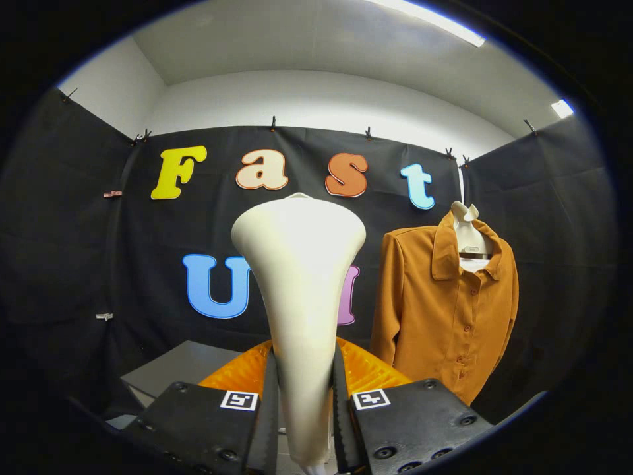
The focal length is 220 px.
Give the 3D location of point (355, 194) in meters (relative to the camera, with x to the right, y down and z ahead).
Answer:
(0.185, -0.230, 0.989)

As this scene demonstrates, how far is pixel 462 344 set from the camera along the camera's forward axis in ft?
1.17

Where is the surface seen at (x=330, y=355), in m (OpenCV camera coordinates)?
(0.008, 0.076, 0.104)

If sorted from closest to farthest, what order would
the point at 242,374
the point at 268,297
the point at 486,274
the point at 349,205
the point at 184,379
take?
1. the point at 242,374
2. the point at 268,297
3. the point at 184,379
4. the point at 486,274
5. the point at 349,205

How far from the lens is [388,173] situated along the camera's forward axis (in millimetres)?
1038

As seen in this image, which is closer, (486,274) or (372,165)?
(486,274)

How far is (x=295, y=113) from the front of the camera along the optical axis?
3.443ft

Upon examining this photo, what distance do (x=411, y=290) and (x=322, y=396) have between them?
0.35 metres

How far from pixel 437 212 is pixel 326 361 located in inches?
46.34

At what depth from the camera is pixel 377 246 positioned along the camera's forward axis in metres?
0.96

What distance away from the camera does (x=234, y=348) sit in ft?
2.61

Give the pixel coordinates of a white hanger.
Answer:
[468, 234]

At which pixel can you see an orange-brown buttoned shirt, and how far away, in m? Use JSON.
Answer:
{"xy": [446, 303], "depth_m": 0.379}

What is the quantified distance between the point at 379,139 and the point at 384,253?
966 millimetres

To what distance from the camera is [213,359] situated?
43.4cm

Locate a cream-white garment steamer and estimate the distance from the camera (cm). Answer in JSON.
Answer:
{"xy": [300, 290], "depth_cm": 11.2}

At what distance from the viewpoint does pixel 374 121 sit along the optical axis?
111.9cm

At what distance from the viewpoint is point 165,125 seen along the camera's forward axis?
92.6 centimetres

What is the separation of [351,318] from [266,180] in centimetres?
80.6

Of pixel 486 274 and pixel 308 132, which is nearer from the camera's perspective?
pixel 486 274
